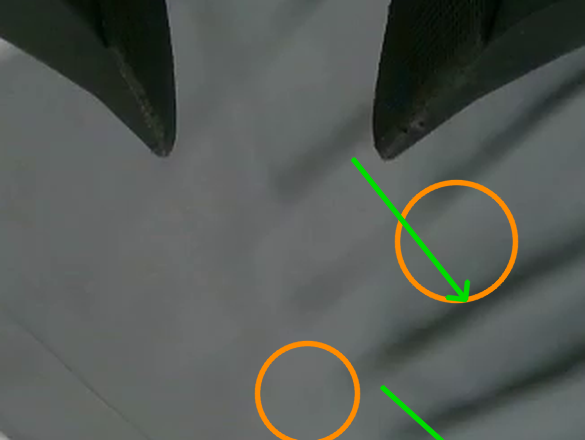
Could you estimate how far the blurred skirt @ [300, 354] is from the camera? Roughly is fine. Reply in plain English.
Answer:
The z-distance from the camera to the blurred skirt @ [300, 354] is 359 millimetres.
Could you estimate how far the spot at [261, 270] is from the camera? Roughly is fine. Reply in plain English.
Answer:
The distance from the camera to the spot at [261, 270] is 356 millimetres.
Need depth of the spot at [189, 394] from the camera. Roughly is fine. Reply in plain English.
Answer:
Judging by eye, the spot at [189, 394] is 350 millimetres from the camera.
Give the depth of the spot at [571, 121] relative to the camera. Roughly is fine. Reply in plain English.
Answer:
The camera's distance to the spot at [571, 121] comes out to 379 millimetres.
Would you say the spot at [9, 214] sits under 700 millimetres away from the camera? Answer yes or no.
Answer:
yes
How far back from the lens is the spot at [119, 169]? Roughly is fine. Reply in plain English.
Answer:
The image puts the spot at [119, 169] at a depth of 345 millimetres.
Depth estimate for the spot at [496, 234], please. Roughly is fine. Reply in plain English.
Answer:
In this image, the depth of the spot at [496, 234] is roughly 375 millimetres.
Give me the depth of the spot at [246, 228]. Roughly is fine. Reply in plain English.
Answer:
From the lens, the spot at [246, 228] is about 355 millimetres away.
